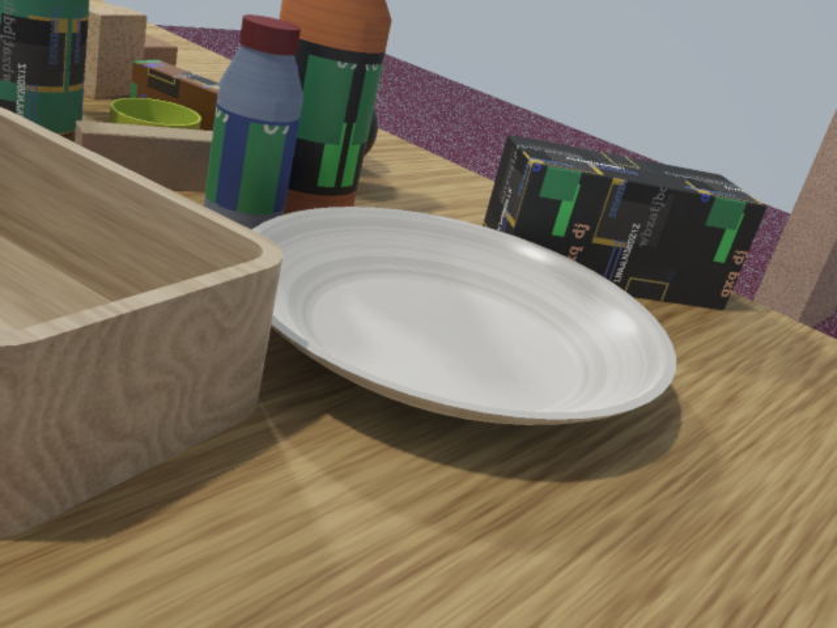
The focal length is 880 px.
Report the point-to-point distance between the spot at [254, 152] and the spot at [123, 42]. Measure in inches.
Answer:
roughly 10.3 inches
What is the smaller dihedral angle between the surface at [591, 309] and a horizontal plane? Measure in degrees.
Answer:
roughly 35°
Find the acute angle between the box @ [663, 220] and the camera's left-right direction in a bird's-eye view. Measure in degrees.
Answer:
roughly 9°
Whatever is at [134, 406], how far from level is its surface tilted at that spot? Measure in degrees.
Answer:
roughly 90°
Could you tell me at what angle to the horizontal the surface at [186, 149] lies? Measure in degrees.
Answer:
roughly 90°
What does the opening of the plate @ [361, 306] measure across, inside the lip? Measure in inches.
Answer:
roughly 7.8 inches
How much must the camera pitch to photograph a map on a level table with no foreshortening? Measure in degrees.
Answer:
roughly 65°
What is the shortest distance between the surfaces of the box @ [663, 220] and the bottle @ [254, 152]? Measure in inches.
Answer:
roughly 5.1 inches
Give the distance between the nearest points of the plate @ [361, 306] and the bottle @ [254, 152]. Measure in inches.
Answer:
roughly 1.1 inches
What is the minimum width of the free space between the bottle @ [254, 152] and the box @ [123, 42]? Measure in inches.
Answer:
roughly 8.2 inches
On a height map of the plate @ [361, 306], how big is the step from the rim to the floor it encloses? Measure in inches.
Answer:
roughly 1.0 inches
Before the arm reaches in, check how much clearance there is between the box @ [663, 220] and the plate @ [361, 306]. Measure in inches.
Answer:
roughly 0.2 inches
